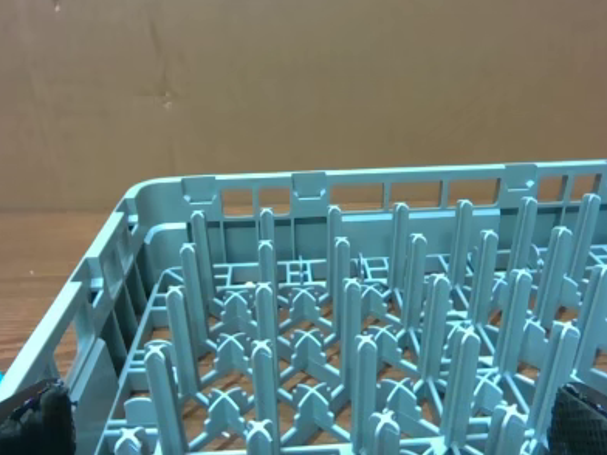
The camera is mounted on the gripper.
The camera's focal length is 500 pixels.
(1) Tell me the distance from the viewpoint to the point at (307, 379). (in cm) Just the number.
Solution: 34.8
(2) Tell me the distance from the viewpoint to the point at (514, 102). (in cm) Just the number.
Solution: 56.1
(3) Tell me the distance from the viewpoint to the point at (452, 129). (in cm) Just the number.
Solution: 57.6
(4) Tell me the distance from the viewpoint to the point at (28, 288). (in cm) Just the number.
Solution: 47.0
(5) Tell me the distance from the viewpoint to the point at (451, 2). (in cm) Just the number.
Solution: 51.5
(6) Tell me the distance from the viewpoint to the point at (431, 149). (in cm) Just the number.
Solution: 58.7
